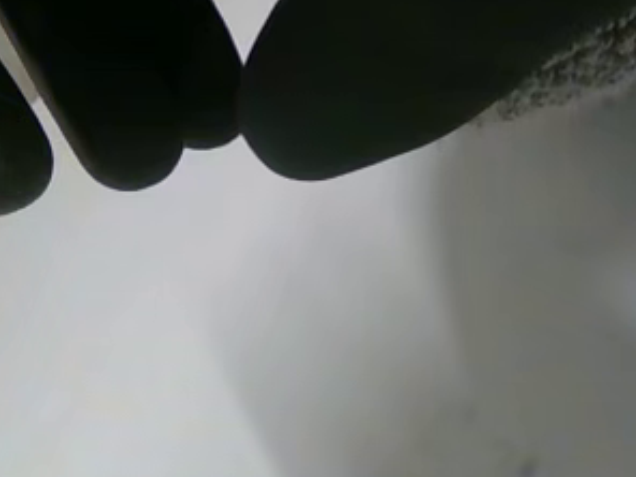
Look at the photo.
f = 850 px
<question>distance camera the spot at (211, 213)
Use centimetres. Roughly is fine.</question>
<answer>39 cm</answer>
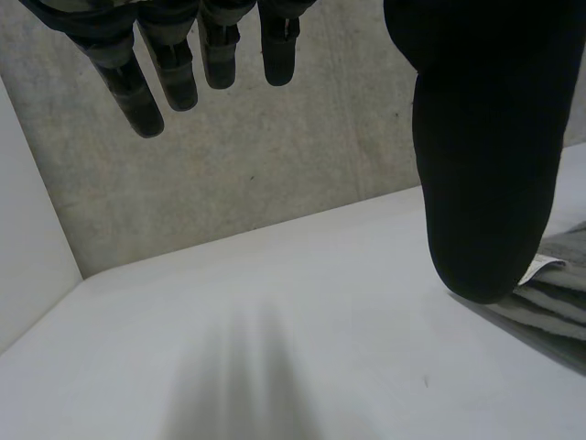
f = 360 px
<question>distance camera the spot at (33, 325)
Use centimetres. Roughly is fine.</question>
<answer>49 cm</answer>
